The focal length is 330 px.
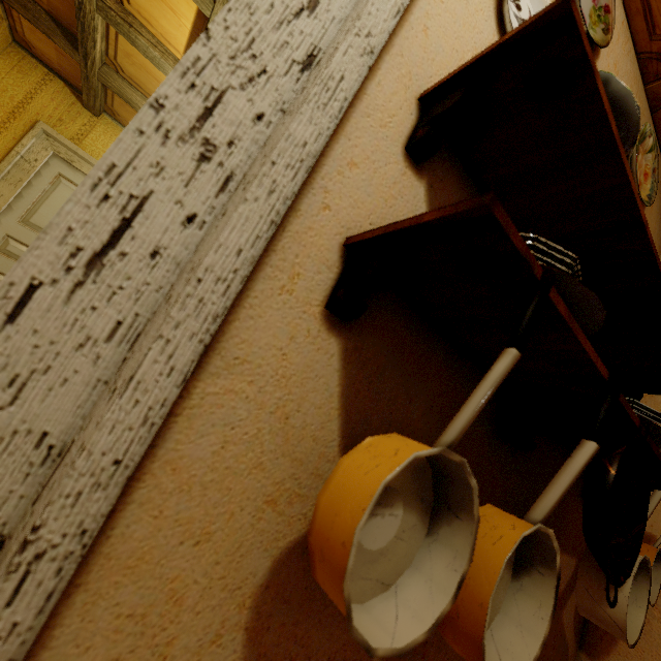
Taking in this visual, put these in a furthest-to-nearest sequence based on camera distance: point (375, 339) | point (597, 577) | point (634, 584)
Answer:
point (634, 584), point (597, 577), point (375, 339)

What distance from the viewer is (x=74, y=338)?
390mm

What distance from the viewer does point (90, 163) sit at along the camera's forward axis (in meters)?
3.78

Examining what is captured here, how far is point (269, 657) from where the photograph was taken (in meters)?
0.56

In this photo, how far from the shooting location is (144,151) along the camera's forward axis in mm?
423

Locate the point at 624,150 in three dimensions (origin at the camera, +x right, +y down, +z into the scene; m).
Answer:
(0.61, -0.37, 0.68)

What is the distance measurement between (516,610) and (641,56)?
7.50 ft

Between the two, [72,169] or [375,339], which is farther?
[72,169]

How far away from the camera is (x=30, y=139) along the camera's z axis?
346cm

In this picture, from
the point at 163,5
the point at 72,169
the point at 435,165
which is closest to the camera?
the point at 435,165

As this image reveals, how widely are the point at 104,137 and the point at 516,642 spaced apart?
5.25 meters

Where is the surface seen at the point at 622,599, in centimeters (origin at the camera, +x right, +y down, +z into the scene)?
(73, 68, 83)

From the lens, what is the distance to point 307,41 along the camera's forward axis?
21.7 inches

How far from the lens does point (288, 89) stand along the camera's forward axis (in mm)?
534

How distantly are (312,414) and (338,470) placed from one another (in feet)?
0.57

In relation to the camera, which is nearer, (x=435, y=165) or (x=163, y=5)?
(x=435, y=165)

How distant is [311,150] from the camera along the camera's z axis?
1.65 ft

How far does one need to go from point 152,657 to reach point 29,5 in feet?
15.1

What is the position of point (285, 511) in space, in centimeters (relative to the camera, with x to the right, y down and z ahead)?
(-8, 31, 57)

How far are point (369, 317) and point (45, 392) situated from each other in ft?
1.65

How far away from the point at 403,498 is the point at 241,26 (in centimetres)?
74

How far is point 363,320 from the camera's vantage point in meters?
0.65

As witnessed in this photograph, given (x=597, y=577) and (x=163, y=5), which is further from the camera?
(x=163, y=5)
